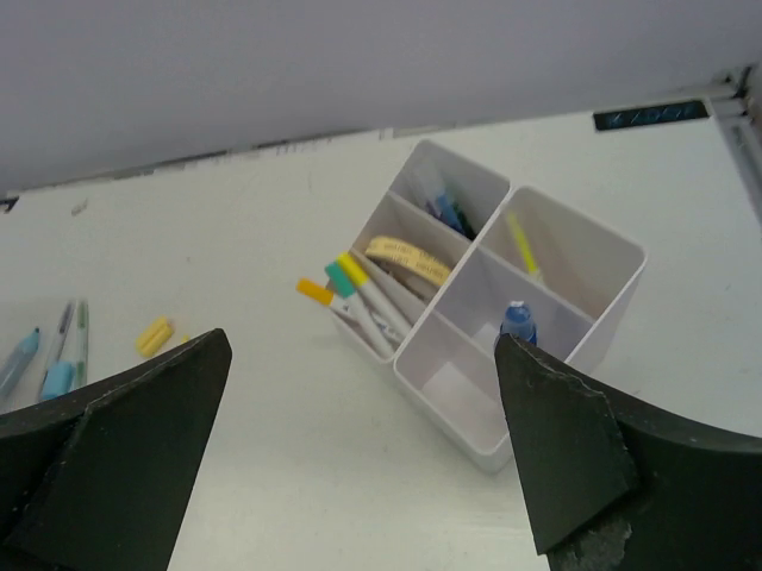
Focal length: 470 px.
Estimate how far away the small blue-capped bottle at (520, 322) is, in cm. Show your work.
Real size ≈ 1.8 cm
Edge pixels: (501, 322), (533, 322)
Size in pixels = 533 - 501 = 32 px
Depth = focal length * real size / size in pixels = 470 * 1.8 / 32 = 26.4 cm
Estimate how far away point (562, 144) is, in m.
0.511
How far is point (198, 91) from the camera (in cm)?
61.1
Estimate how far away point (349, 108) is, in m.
0.614
